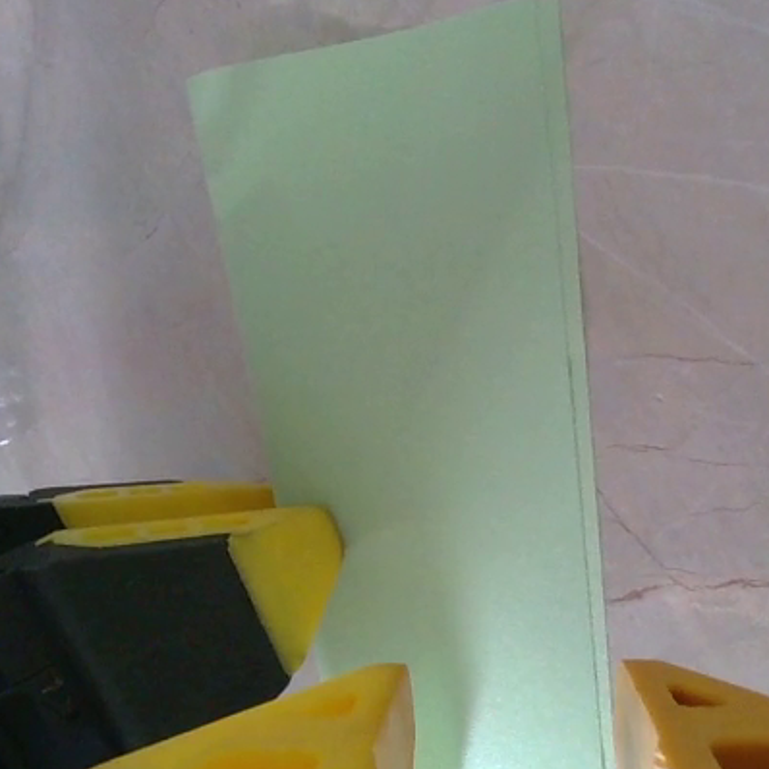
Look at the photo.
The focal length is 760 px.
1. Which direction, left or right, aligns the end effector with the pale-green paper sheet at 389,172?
Left.
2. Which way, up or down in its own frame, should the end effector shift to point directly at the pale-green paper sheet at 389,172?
Up.
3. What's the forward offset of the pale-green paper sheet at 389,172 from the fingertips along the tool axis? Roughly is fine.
9 cm.
